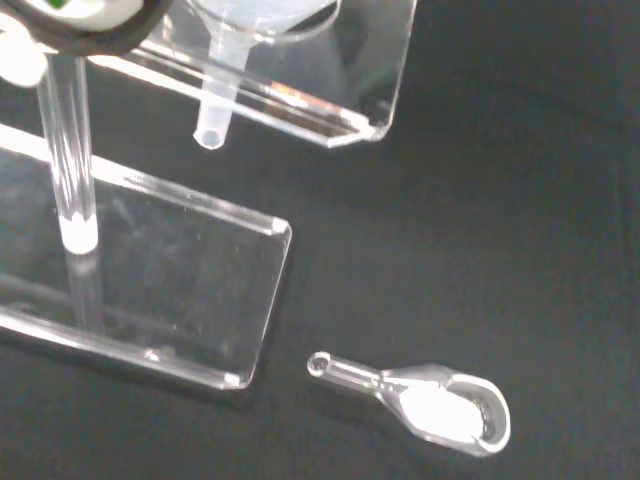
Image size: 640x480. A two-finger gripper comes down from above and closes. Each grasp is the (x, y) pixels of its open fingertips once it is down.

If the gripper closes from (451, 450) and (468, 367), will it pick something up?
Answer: Yes

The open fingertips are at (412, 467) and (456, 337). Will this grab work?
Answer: Yes

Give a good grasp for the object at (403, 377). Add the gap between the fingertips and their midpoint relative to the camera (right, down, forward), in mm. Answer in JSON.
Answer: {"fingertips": [[447, 450], [453, 352]], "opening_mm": 52, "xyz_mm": [66, 82, 317]}

